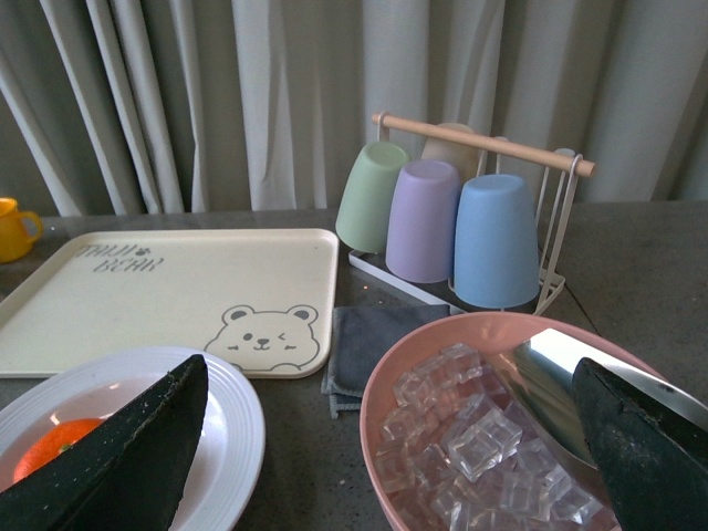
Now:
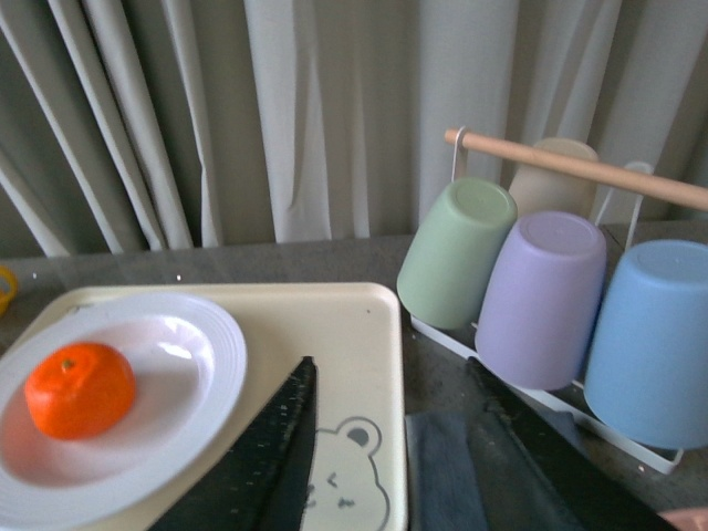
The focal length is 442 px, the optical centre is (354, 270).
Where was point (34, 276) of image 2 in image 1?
[53, 228]
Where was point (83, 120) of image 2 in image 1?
[105, 103]
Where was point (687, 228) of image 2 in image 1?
[575, 209]
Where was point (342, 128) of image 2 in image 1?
[304, 118]
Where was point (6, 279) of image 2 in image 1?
[34, 224]
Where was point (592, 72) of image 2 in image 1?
[486, 82]
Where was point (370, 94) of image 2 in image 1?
[326, 93]
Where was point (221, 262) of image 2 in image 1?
[206, 222]
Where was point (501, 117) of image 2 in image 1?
[423, 110]
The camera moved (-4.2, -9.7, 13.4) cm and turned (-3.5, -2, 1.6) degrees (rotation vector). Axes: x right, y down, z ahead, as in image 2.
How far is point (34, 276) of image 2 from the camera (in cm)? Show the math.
Same point in image 1: (53, 228)
Lens distortion: small
Without the rotation = (53, 228) rotated by (3.5, 2, -1.6) degrees = (72, 210)
Disparity in y = 210 - 276 = -66 px
Pixels from centre = 210 - 270 = -60 px
Depth = (focal length · move down - pixels from centre · move ahead) / disparity = (442 · (-9.7) - (-60) · 13.4) / (-66) = (-4287.4 - (-804)) / (-66) = -3483.4 / (-66) = 52.8 cm
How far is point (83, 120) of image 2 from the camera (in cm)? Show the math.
Same point in image 1: (105, 103)
Lens distortion: small
Without the rotation = (105, 103) rotated by (3.5, 2, -1.6) degrees = (114, 82)
Disparity in y = 82 - 120 = -38 px
Pixels from centre = 82 - 270 = -188 px
Depth = (focal length · move down - pixels from centre · move ahead) / disparity = (442 · (-9.7) - (-188) · 13.4) / (-38) = (-4287.4 - (-2519.2)) / (-38) = -1768.2 / (-38) = 46.5 cm
